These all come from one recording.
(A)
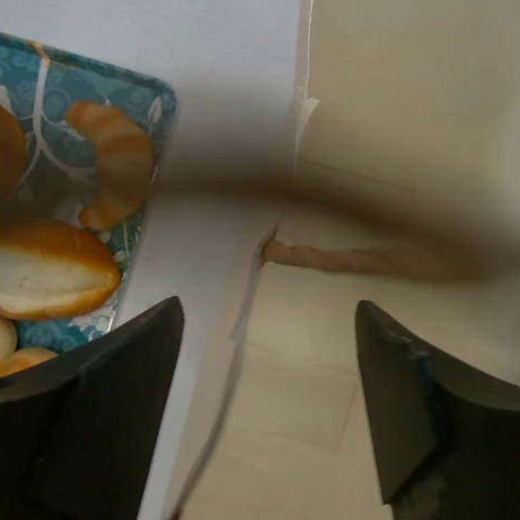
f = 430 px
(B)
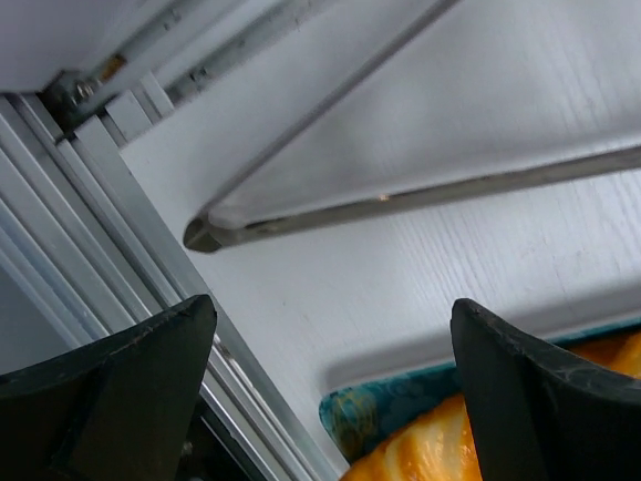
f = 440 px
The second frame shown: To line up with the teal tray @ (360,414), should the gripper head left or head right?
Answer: right
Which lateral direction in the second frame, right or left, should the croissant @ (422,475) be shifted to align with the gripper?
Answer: left
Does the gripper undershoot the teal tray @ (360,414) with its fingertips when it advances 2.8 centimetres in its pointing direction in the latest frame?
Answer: No
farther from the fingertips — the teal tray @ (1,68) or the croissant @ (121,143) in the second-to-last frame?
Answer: teal tray
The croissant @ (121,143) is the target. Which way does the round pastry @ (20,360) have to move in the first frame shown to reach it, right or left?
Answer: right
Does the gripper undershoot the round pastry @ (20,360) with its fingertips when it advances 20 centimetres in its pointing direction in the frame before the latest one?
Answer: No
